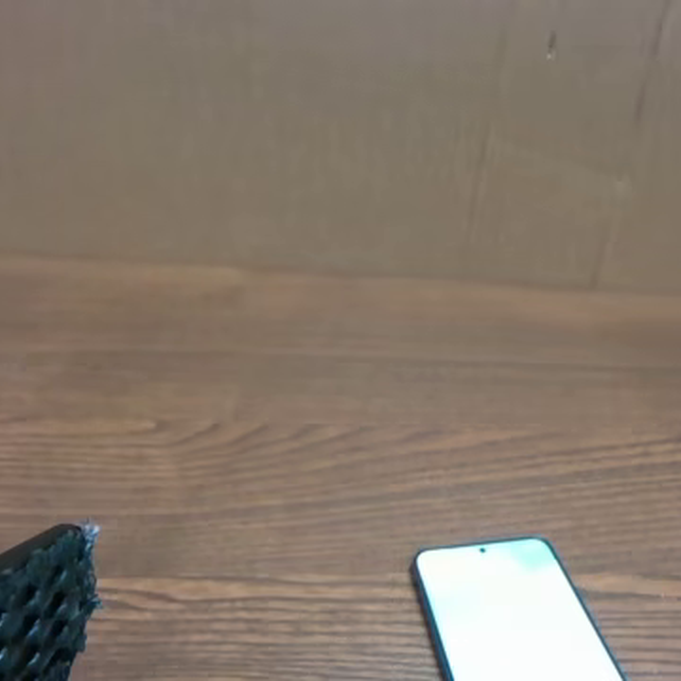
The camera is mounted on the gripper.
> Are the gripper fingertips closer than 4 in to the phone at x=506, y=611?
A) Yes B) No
B
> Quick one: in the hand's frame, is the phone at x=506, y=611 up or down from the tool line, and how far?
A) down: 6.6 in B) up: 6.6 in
A
